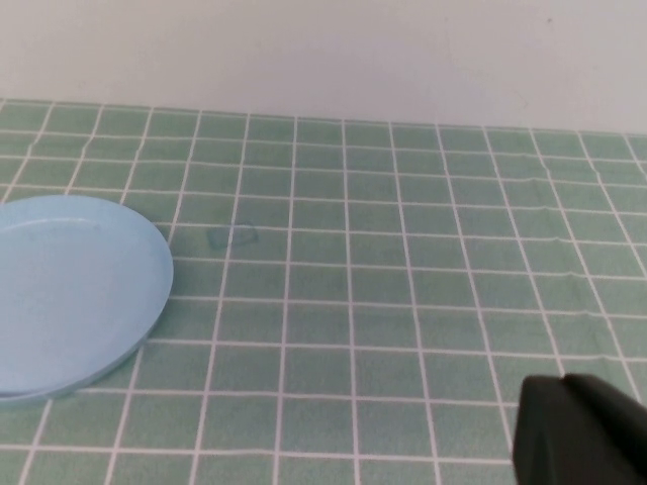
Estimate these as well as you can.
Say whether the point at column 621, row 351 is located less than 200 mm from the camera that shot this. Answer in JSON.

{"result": false}

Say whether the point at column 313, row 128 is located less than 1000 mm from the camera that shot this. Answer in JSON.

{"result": true}

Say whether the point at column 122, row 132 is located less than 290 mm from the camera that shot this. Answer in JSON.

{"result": false}

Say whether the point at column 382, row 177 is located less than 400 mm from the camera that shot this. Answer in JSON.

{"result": false}

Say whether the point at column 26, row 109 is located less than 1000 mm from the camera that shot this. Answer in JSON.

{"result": true}

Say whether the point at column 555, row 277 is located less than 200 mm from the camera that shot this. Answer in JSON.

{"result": false}

